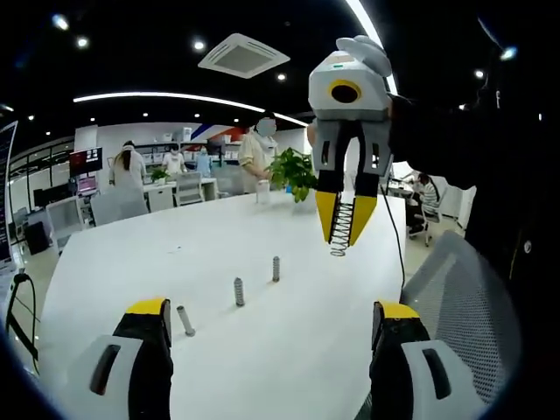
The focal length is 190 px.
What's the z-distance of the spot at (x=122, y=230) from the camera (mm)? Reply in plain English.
Measured from the camera, the spot at (x=122, y=230) is 642 mm away.
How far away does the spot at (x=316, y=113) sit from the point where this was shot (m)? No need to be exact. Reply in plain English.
The depth of the spot at (x=316, y=113) is 0.17 m.
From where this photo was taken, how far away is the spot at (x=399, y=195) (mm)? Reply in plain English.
The camera is separated from the spot at (x=399, y=195) by 2704 mm.
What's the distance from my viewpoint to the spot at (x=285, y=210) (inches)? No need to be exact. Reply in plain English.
From where the picture was taken, the spot at (x=285, y=210) is about 39 in away.
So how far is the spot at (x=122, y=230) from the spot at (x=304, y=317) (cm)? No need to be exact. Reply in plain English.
Between the spot at (x=122, y=230) and the spot at (x=304, y=317), the distance is 84 cm.
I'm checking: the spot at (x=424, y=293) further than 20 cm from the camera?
Yes
